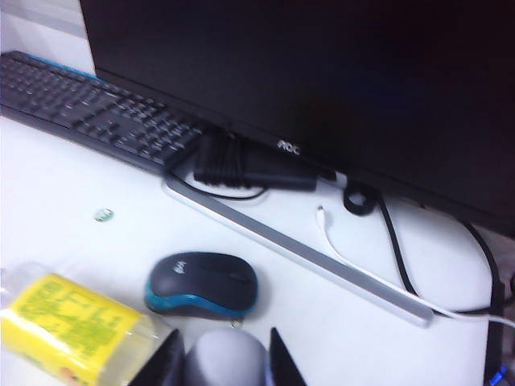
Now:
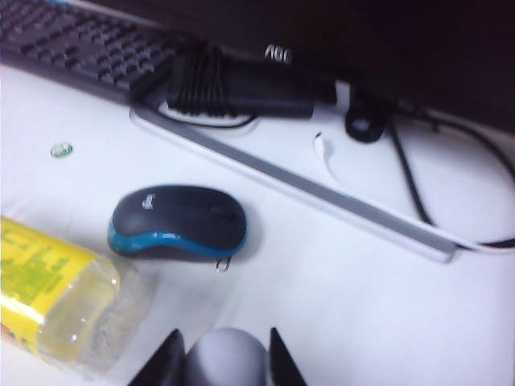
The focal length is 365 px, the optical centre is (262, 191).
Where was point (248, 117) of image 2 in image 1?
[260, 189]
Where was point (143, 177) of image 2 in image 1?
[172, 241]
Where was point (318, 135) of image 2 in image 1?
[320, 208]
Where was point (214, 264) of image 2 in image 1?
[230, 322]
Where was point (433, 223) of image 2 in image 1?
[415, 293]
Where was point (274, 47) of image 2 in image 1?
[285, 142]
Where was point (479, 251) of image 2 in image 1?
[453, 318]
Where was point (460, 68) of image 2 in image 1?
[430, 173]
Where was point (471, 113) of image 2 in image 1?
[441, 206]
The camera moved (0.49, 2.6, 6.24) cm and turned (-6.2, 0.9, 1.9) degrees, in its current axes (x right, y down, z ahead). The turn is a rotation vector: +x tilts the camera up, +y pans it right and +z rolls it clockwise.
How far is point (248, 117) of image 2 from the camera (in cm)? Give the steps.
In image 1: (260, 189)
Lens distortion: small
Corrected for the turn = (260, 189) rotated by (6.2, -0.9, -1.9) degrees = (254, 149)
Parallax in y = 149 - 117 = 32 px
Pixels from centre = 149 - 191 = -42 px
Depth = (focal length × move down - pixels from centre × move ahead) / parallax = (365 × 2.6 - (-42) × 6.24) / 32 = (949 - (-262.08)) / 32 = 1211.08 / 32 = 37.8 cm
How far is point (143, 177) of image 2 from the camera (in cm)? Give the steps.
In image 1: (172, 241)
Lens distortion: small
Corrected for the turn = (172, 241) rotated by (6.2, -0.9, -1.9) degrees = (168, 204)
Parallax in y = 204 - 177 = 27 px
Pixels from centre = 204 - 191 = 13 px
Depth = (focal length × move down - pixels from centre × move ahead) / parallax = (365 × 2.6 - 13 × 6.24) / 27 = (949 - 81.12) / 27 = 867.88 / 27 = 32.1 cm
